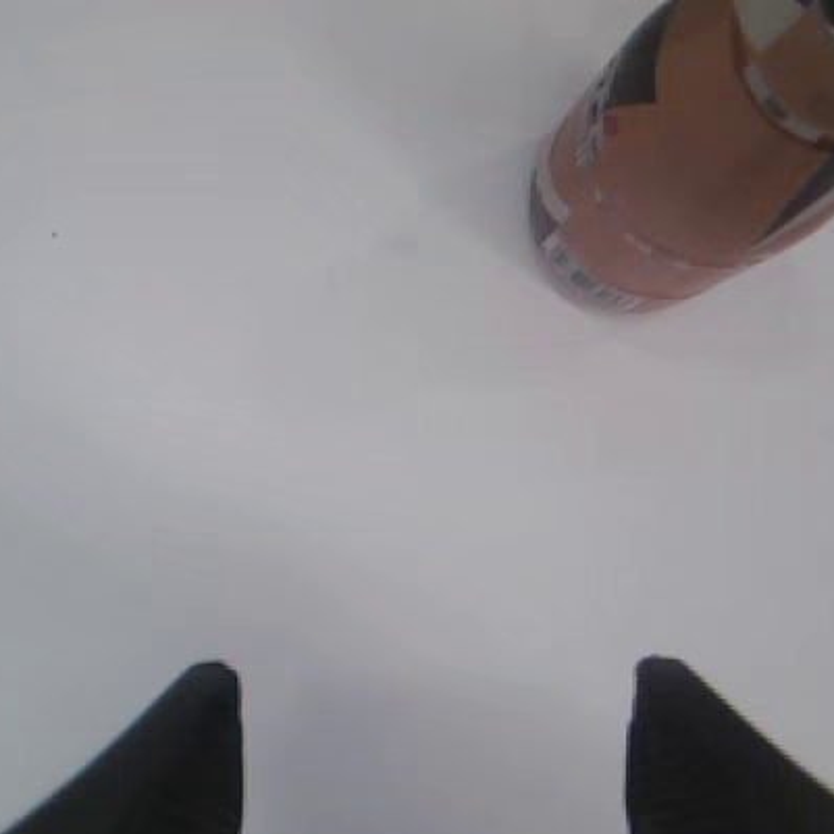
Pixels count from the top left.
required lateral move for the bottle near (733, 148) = right
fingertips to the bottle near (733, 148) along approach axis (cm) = 9
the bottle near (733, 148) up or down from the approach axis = up
